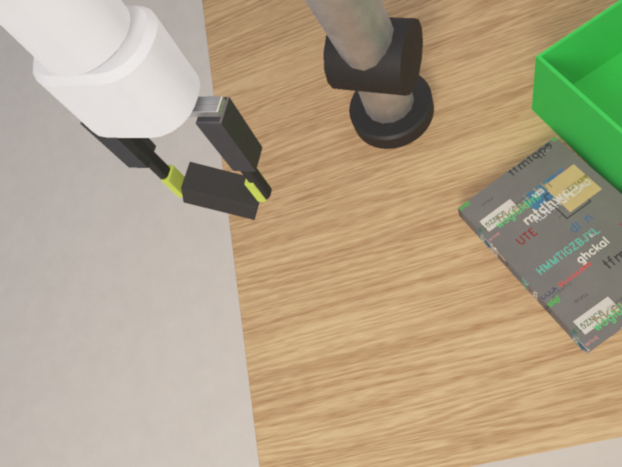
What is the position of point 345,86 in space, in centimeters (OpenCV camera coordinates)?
(4.8, -20.4, 74.9)

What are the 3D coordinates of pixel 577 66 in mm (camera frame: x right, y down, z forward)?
(373, -234, 756)

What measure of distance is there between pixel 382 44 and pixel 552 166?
0.931 feet

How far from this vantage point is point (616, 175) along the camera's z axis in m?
0.691

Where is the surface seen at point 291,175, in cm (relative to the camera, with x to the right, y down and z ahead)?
(-3.3, -9.6, 89.2)

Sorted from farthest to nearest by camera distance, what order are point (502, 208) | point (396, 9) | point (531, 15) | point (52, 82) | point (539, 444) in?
point (396, 9) > point (531, 15) > point (502, 208) > point (539, 444) > point (52, 82)

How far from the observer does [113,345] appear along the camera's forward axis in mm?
1673

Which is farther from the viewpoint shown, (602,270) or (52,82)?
(602,270)

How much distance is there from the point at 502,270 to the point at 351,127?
0.336 m

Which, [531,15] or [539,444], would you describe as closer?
[539,444]

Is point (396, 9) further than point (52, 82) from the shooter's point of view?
Yes

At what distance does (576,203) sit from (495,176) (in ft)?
0.389

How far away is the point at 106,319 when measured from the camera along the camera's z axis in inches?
67.63

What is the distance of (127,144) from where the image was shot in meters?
0.413

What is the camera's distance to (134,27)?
311 mm

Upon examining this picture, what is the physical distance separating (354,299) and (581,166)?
0.355 meters

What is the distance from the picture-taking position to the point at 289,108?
945 millimetres

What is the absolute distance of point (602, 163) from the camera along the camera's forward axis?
703mm

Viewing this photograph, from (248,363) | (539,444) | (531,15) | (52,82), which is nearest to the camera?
(52,82)

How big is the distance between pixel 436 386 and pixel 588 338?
0.628 feet

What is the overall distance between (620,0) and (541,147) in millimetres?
201

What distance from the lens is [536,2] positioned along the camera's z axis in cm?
86.5

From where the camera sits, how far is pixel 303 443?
0.726m
